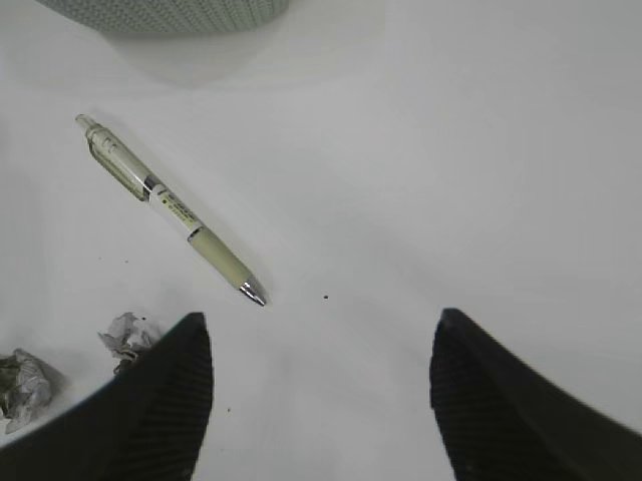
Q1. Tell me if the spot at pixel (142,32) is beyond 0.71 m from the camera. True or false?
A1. false

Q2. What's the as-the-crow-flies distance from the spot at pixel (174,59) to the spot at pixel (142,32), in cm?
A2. 2.4 cm

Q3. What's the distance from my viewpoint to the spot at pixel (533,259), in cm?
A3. 27.0 cm

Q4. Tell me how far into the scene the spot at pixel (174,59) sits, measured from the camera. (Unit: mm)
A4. 285 mm

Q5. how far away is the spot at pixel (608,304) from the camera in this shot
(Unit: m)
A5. 0.267 m

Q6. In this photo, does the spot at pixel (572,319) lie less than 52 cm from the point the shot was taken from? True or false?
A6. true

